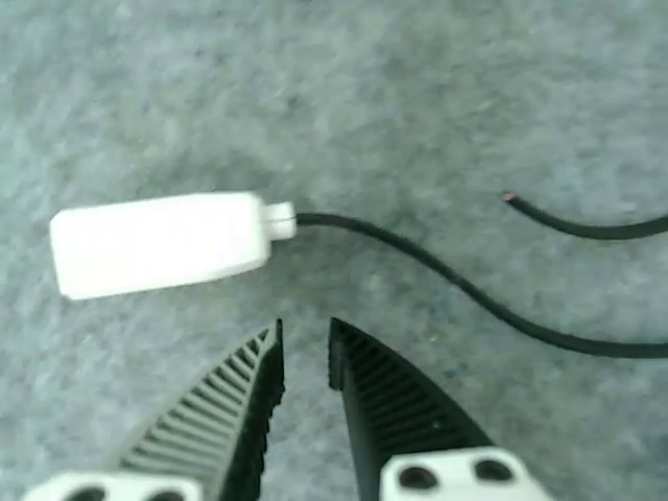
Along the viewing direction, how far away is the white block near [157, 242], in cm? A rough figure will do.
11 cm from the camera.
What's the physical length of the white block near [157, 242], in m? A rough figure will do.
Maybe 0.06 m.
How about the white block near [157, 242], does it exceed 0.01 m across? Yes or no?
Yes.
